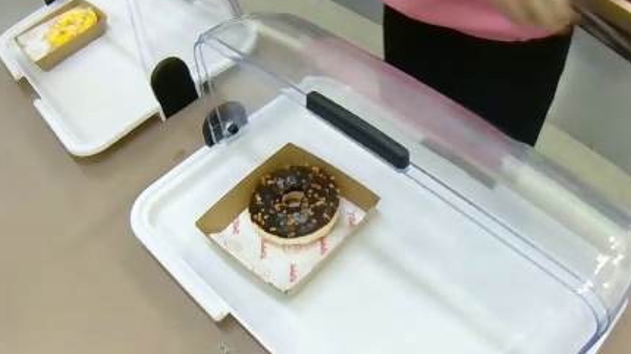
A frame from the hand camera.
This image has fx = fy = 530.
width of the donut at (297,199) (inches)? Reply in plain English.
Approximately 3.6 inches.
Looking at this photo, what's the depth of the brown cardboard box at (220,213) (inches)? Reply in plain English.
I'd say 21.0 inches.
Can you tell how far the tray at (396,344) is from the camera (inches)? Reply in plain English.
That's 18.7 inches.
